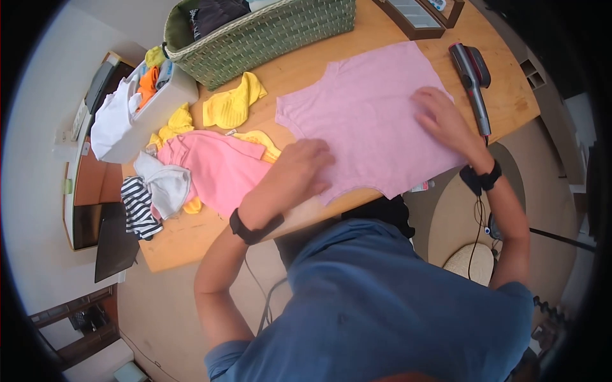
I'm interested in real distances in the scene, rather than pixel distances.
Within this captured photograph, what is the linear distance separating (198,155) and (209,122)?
8.5 centimetres

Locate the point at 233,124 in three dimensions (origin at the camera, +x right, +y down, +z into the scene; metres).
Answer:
(-0.147, -0.147, 0.388)

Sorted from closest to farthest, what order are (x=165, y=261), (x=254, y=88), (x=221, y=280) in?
(x=221, y=280), (x=254, y=88), (x=165, y=261)

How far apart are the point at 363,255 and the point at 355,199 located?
0.110 metres

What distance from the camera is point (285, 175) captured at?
0.294 meters

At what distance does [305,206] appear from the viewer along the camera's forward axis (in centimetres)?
39.2

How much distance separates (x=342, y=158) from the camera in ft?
1.210

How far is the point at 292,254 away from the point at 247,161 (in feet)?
1.020

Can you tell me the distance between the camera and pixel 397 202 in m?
0.591

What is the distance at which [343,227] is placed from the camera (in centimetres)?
49.6

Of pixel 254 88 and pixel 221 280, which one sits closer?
pixel 221 280

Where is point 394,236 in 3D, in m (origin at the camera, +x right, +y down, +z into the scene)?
(0.232, 0.110, 0.444)

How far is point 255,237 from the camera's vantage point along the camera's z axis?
32.0 centimetres

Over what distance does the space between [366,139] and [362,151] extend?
26 millimetres

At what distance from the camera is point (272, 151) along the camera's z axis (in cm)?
38.9

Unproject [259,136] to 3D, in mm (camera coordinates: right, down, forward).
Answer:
(-86, -116, 387)

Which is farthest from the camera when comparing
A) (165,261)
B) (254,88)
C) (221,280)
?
(165,261)

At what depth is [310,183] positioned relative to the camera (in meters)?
0.305

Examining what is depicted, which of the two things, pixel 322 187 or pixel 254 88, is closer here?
pixel 322 187

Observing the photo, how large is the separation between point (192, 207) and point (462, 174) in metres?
0.610

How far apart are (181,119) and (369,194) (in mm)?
484

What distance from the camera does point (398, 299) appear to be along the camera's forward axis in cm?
20.5
